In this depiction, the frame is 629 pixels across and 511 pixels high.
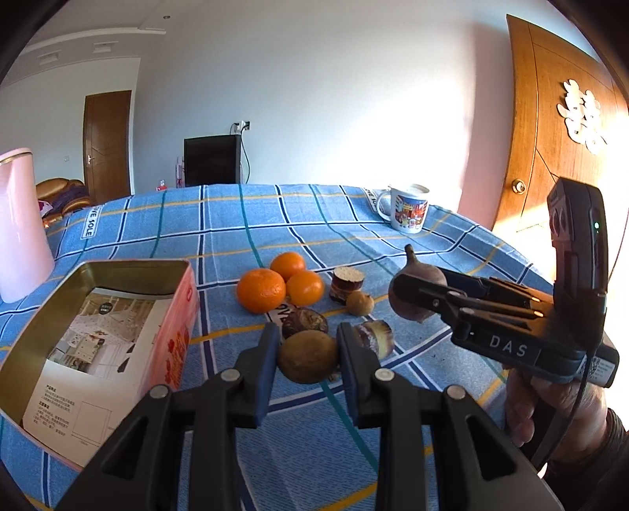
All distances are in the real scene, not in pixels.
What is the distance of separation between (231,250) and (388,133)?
3.655 ft

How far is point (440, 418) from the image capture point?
6.0 cm

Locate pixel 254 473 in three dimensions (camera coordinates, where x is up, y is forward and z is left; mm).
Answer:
(-115, 97, 30)

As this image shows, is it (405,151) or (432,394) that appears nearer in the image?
(432,394)

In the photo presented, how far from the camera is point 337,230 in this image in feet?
1.451

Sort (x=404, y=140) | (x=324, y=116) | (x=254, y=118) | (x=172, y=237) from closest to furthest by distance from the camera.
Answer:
(x=172, y=237)
(x=404, y=140)
(x=324, y=116)
(x=254, y=118)

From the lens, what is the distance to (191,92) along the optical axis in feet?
5.639

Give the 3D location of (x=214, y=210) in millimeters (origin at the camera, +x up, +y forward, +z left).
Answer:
(106, 402, 169)

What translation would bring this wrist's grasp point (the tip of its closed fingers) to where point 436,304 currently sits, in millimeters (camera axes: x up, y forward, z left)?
(12, 4, -81)

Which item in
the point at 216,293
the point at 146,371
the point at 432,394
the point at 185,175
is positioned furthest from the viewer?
the point at 185,175

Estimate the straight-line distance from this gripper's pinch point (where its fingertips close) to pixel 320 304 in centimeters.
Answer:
11.6

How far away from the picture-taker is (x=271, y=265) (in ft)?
0.906

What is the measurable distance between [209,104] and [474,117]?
2.032 meters

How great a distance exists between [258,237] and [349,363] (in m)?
0.322

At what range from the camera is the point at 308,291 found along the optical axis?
23.2 centimetres

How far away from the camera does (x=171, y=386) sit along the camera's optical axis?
0.126 metres

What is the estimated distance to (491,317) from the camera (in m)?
0.091

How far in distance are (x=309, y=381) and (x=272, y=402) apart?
6.2 cm

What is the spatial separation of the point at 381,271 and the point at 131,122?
15.055 ft

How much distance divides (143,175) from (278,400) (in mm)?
4028

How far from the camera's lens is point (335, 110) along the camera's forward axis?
3.755 feet

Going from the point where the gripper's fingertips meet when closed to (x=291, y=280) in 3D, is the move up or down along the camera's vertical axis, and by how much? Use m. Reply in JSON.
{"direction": "up", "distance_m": 0.024}

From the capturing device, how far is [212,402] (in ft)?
0.207

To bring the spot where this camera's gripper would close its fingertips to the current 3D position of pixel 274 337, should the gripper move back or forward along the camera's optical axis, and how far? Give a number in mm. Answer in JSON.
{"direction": "back", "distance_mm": 21}

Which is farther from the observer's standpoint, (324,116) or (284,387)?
(324,116)

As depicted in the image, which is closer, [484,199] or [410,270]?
[410,270]

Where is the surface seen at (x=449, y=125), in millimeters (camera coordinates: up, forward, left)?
(690, 850, -682)
